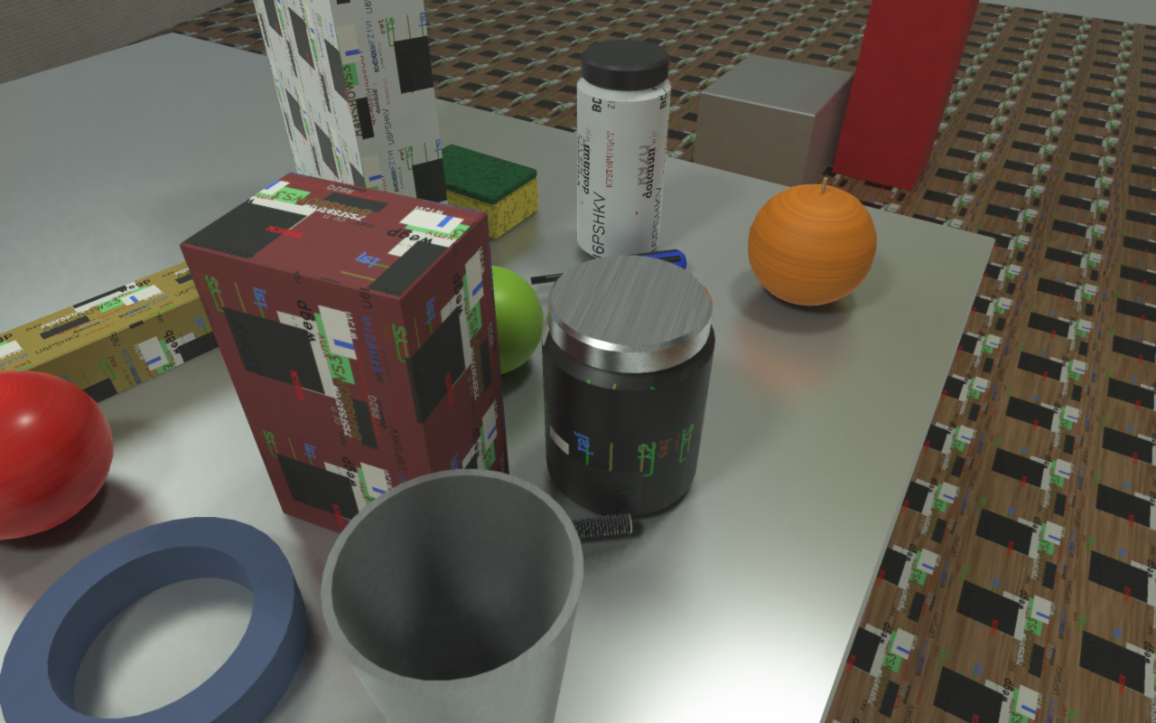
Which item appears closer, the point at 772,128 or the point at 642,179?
the point at 642,179

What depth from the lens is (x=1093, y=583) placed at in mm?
1274

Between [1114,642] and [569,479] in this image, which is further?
[1114,642]

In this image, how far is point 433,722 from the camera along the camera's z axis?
218 mm

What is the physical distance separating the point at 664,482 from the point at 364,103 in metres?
0.259

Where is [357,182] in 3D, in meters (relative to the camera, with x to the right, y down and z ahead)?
(-0.133, -0.108, 0.456)

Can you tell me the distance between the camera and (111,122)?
0.753 meters

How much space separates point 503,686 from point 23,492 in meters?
0.256

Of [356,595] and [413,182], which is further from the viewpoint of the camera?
[413,182]

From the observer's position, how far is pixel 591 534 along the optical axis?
14.17 inches

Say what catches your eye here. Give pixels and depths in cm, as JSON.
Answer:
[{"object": "jar", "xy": [621, 146], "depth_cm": 49.2}]

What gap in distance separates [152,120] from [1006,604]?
1384mm

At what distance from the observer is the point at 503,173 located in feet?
1.925

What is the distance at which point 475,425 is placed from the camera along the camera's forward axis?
0.337 meters

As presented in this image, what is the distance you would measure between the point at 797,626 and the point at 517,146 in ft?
1.696

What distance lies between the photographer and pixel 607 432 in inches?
13.17

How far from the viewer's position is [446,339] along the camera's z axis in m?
0.290

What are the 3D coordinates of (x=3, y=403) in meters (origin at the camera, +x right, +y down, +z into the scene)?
(-0.254, 0.019, 0.334)
